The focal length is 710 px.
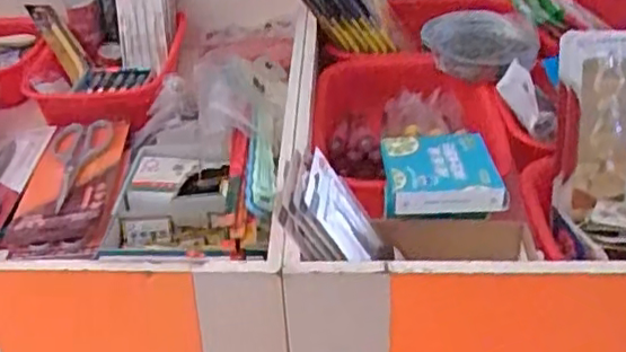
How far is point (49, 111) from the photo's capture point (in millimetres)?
1141

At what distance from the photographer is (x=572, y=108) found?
855 millimetres

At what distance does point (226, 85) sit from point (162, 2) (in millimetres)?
451

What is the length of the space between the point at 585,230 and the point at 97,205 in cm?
59.2

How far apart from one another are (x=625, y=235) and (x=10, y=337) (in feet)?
2.156

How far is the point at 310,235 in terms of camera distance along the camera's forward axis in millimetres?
676

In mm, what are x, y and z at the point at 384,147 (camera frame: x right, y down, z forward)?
(79, -33, 810)

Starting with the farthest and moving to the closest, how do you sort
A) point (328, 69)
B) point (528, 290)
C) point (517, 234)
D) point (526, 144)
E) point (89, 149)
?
point (328, 69)
point (89, 149)
point (526, 144)
point (517, 234)
point (528, 290)

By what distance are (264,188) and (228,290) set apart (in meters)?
0.126

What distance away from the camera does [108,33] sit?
1322mm

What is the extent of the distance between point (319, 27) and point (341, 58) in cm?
6.5

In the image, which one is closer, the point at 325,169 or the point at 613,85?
the point at 325,169

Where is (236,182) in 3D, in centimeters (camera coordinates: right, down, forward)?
(-8.9, 0.7, 81.4)

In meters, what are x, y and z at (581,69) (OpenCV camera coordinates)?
(0.302, -0.121, 0.826)

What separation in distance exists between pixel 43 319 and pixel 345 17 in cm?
65.7

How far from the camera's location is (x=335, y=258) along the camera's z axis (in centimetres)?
67.4

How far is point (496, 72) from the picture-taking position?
102.7cm

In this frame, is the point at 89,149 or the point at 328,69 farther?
the point at 328,69

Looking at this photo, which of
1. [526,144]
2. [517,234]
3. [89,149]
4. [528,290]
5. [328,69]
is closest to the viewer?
[528,290]

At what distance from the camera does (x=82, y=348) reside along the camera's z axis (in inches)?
29.55

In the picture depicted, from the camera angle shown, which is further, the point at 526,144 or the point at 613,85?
the point at 526,144

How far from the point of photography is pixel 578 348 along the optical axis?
710mm

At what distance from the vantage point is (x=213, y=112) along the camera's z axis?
0.968 meters
